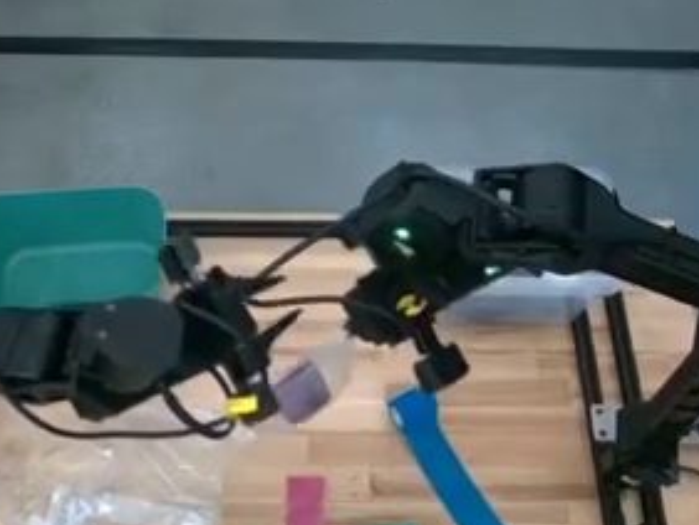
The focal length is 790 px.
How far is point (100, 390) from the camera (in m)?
0.653
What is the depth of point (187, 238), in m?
0.687
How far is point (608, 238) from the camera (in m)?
0.582
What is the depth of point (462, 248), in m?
0.639
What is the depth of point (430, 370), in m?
0.703
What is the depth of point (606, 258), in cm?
60.0
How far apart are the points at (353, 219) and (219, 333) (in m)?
0.175
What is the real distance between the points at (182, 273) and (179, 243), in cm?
2.6
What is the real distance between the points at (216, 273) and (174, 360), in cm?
9.3
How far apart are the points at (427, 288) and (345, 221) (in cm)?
9.9
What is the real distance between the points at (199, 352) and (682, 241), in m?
0.394
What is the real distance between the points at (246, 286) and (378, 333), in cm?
13.3
